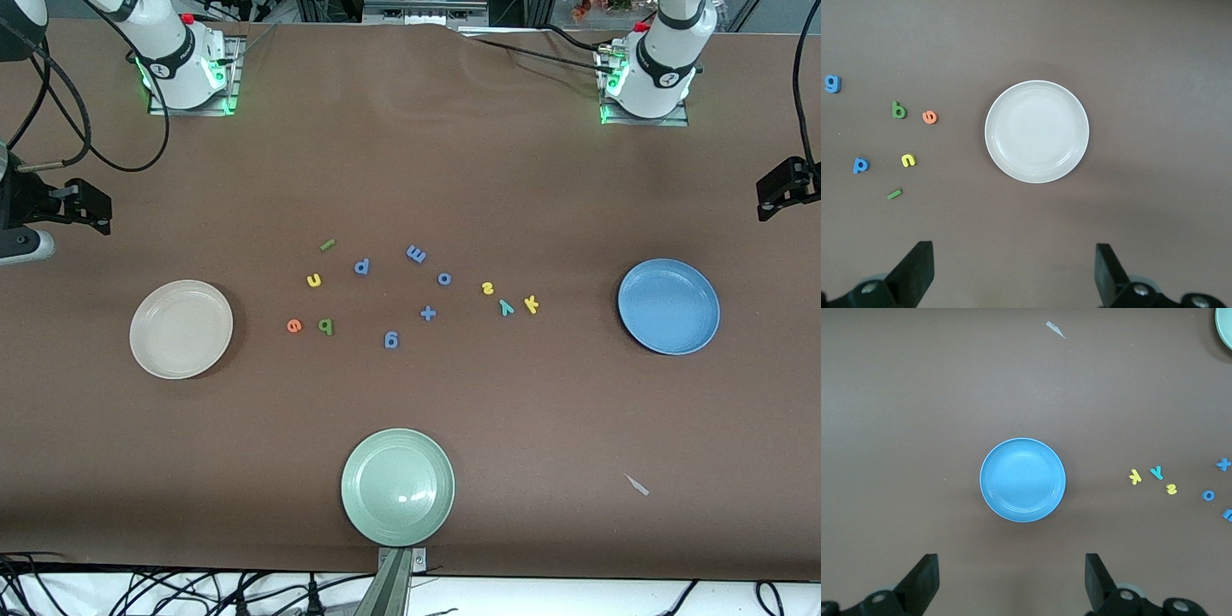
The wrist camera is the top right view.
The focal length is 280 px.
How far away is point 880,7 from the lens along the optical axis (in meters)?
0.502

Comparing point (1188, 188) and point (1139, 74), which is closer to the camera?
point (1139, 74)

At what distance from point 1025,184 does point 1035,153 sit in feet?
0.231

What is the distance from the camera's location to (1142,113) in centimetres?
53.2

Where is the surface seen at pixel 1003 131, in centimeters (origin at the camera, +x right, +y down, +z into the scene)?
(-4.4, -4.3, 54.1)

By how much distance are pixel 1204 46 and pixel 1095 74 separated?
0.210 meters

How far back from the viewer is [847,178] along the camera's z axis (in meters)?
0.579

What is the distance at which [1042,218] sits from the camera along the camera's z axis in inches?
23.13

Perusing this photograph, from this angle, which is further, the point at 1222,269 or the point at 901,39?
the point at 1222,269

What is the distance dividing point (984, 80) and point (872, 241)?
0.429 metres

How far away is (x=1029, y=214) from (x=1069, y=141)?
17.9 cm

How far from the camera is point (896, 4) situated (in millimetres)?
500

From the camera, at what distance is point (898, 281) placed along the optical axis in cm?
11.5

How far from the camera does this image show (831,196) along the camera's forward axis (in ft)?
1.932

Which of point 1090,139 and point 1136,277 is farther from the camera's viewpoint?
point 1136,277

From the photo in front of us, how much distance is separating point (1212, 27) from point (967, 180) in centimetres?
55.8

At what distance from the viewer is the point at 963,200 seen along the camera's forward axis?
0.584 metres

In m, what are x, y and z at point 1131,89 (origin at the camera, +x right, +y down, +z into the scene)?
(0.204, -0.125, 0.523)

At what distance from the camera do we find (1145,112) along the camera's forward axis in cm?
53.2

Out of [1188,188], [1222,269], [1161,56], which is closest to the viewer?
[1161,56]

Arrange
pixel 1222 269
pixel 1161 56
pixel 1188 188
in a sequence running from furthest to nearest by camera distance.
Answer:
pixel 1222 269, pixel 1188 188, pixel 1161 56

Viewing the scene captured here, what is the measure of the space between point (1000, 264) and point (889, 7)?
22.01 inches

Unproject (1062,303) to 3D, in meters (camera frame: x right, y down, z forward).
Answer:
(0.082, 0.346, 0.634)
